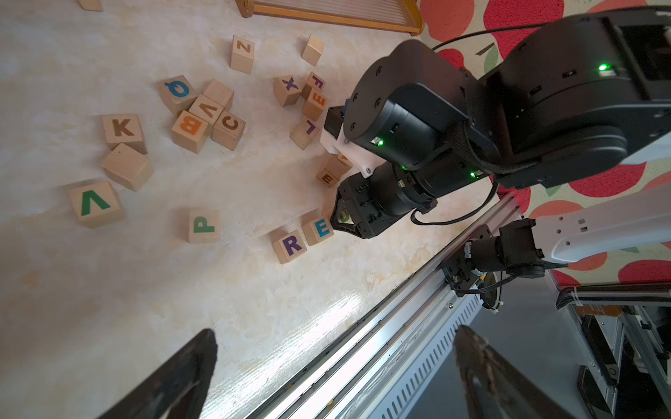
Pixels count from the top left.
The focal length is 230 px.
* **sideways alignment to the plain block @ (127, 166) (cm):** 20.2 to the left
* **Vertical direction from the gripper's centerline to the plain block @ (127, 166) in wrist view:** up
* **measured depth of the plain block @ (127, 166) (cm):** 23.3
